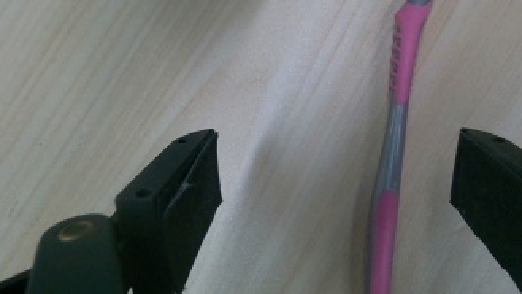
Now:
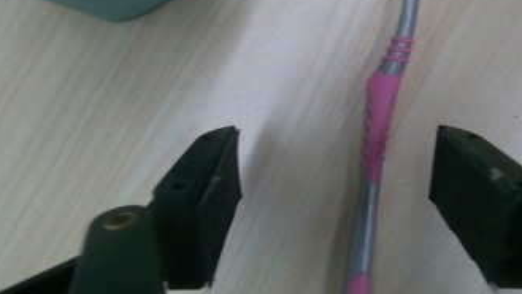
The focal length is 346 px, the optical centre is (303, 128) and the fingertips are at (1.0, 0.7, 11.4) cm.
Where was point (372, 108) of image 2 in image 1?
[401, 36]
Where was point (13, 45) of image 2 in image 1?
out of view
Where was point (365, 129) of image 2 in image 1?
[394, 56]
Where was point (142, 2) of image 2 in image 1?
out of view
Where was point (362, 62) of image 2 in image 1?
[390, 2]
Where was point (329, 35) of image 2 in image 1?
out of view
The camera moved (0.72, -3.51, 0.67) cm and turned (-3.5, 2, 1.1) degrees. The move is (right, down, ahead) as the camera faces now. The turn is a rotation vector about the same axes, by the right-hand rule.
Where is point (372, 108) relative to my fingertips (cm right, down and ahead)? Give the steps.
Match in image 1: (401, 36)
Lens distortion: small
With the camera's turn undone = (401, 36) rotated by (3.5, -2, -1.1) degrees = (388, 12)
Disparity in y = 12 − 108 = -96 px
Pixels from centre = 12 − 128 = -116 px
Depth = (focal length × move down − pixels from centre × move ahead) / disparity = (346 × (-3.51) − (-116) × 0.67) / (-96) = (-1214.46 − (-77.72)) / (-96) = -1136.74 / (-96) = 11.8 cm
Right of the camera = (x − centre x) × depth / focal length = (372 − 303) × 11.8 / 346 = 2.4 cm
Down from the camera = (y − centre y) × depth / focal length = (108 − 128) × 11.8 / 346 = -0.7 cm
From the fingertips = (right, down, depth) − fingertips = (2.4, -0.7, 11.8) − (1.0, 0.7, 11.4) = (1.4, -1.4, 0.4) cm
Between the fingers? maybe
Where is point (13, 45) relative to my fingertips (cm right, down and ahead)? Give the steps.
Match in image 1: out of view, so can't triangulate
Depth ≈ 13.0 cm
Right of the camera = (x − centre x) × depth / focal length = (13 − 303) × 13.0 / 346 = -10.9 cm
Down from the camera = (y − centre y) × depth / focal length = (45 − 128) × 13.0 / 346 = -3.1 cm
From the fingertips = (right, down, depth) − fingertips = (-10.9, -3.1, 13.0) − (1.0, 0.7, 11.4) = (-11.9, -3.8, 1.6) cm
Between the fingers? no
